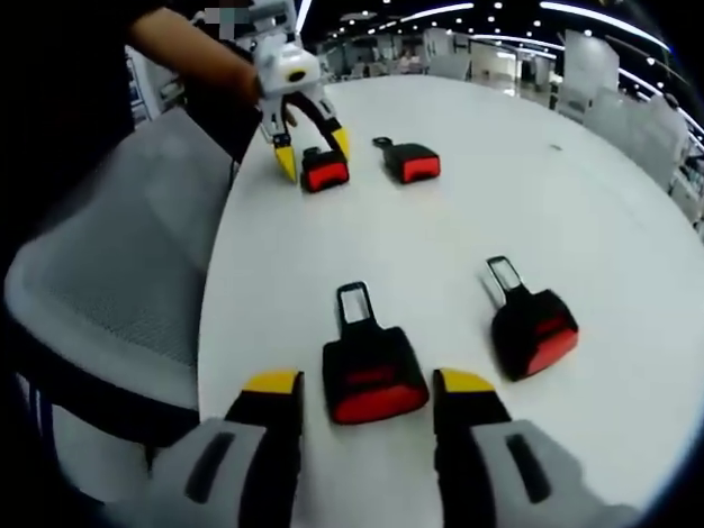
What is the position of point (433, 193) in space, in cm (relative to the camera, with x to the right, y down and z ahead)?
(8.5, -7.4, 23.2)

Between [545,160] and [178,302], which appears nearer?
[178,302]

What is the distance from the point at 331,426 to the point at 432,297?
105mm

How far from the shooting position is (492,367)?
0.376 ft

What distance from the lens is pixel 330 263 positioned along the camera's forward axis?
190 mm

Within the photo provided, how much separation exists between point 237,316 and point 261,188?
203 millimetres

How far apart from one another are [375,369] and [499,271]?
125mm

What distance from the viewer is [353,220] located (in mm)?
221

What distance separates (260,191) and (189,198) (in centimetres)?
10.7

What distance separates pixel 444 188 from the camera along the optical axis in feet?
0.78

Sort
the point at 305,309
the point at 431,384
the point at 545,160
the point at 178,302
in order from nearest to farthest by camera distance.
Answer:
the point at 431,384
the point at 305,309
the point at 178,302
the point at 545,160

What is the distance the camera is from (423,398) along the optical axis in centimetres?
9.5

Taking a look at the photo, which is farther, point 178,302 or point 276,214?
point 276,214

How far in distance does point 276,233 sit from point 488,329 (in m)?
0.20

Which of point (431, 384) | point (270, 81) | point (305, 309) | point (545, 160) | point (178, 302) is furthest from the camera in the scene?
point (545, 160)

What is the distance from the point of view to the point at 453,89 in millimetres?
748

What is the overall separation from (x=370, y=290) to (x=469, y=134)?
37.5cm

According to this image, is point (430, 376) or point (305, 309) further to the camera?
point (305, 309)

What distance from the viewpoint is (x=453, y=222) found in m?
0.20

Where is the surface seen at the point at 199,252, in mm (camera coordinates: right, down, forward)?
(-189, -15, 251)

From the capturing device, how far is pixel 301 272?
0.19 m

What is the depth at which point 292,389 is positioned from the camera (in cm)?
8.9

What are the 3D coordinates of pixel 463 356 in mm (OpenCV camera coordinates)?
(67, 56, 124)
